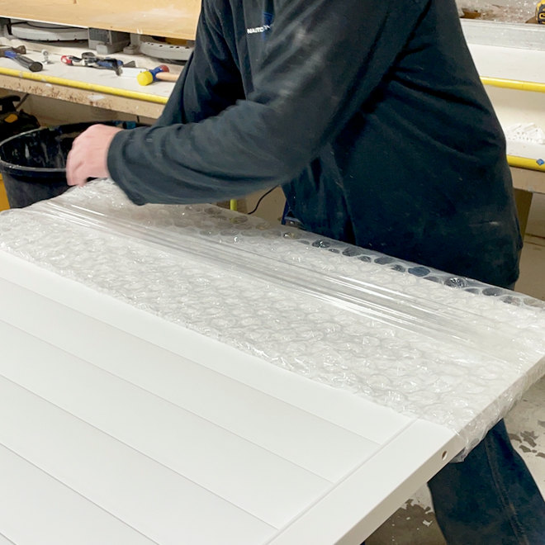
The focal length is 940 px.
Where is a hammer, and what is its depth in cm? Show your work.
Location: (156, 75)
Opposite edges: (136, 78), (177, 75)
Apparent span = sqrt((177 - 136)^2 + (78 - 75)^2) = 41 px
Physical span ≈ 13.0 cm
Distance from the camera = focal length * physical span / apparent span = 940 * 13.0 / 41 = 298.0 cm
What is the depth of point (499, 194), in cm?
211.1
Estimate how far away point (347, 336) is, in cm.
185.6
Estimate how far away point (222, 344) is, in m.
1.84
